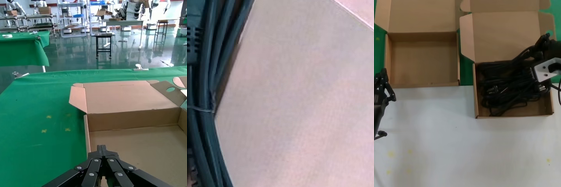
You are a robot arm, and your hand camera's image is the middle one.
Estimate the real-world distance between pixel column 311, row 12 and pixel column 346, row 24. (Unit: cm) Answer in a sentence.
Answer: The segment joining pixel column 311, row 12 and pixel column 346, row 24 has a length of 3.3 centimetres.
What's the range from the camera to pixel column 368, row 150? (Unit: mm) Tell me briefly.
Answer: Pixel column 368, row 150 is at a depth of 289 millimetres.
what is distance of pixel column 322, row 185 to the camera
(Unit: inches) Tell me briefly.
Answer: The depth of pixel column 322, row 185 is 10.3 inches.
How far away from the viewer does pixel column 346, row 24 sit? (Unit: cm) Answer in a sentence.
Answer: Relative to the camera, pixel column 346, row 24 sits at a depth of 27.7 centimetres.
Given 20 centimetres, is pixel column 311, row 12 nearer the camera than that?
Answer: no
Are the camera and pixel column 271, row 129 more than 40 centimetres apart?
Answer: no
